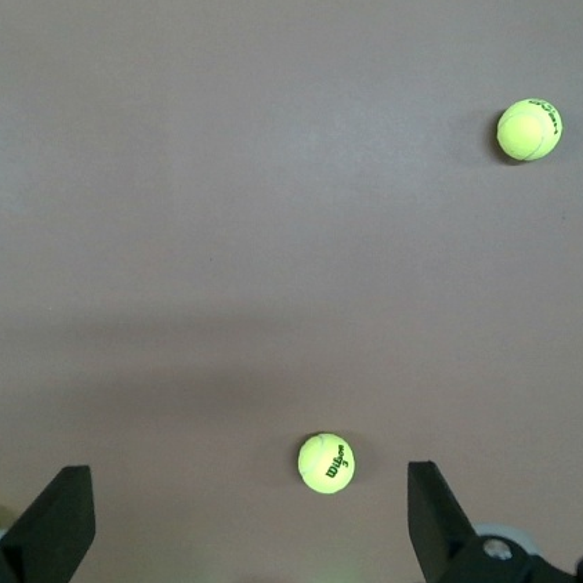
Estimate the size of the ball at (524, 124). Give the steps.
Physical size ≈ 6.5 cm
Endpoints: (508, 108), (550, 150)
Size in the image = sqrt((550 - 508)^2 + (150 - 108)^2) = 59 px
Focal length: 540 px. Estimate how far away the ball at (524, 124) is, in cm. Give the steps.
Depth = focal length * physical size / size in the image = 540 * 6.5 / 59 = 59.5 cm
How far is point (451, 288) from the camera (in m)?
0.648
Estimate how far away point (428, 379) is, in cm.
66.2
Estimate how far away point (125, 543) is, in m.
0.696
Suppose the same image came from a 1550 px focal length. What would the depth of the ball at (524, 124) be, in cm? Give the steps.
Depth = focal length * physical size / size in the image = 1550 * 6.5 / 59 = 170.8 cm
